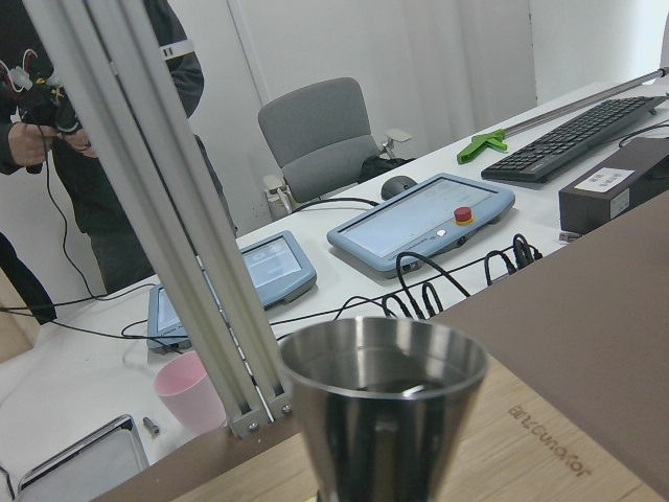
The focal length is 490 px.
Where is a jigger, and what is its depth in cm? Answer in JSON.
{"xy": [366, 420], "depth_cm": 18.8}
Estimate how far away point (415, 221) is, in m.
0.89
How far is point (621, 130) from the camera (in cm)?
102.1
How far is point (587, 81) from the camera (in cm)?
176.2
